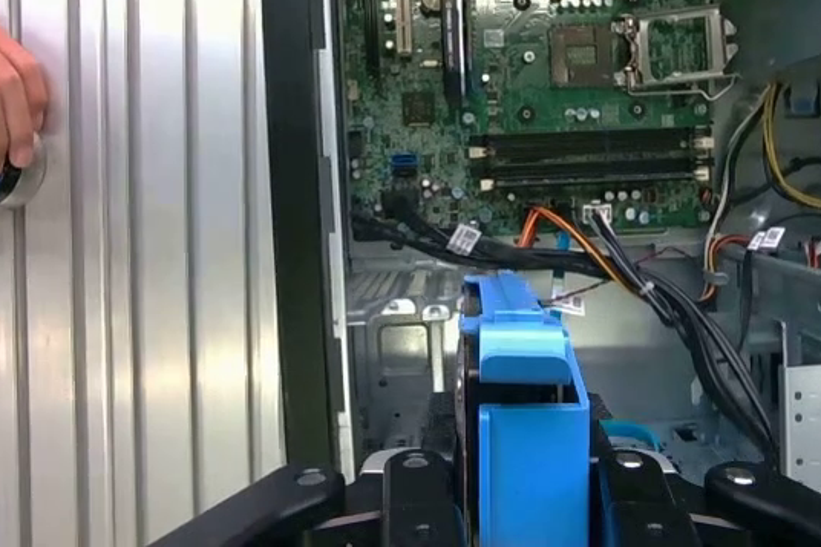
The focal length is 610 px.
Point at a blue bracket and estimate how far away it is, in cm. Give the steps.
Location: (532, 446)
Endpoints: (478, 415), (589, 405)
Span in the image = √((589 - 478)² + (415 - 405)²) = 111 px
True span ≈ 2.2 cm
Distance = focal length · true span / span in the image = 610 · 2.2 / 111 = 12.1 cm
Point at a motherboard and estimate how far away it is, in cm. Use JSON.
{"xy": [498, 106], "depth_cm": 41.1}
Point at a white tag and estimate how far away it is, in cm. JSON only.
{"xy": [464, 239], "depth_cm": 33.8}
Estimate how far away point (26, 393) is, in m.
0.42
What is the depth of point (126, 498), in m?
0.42
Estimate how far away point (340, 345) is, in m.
0.26
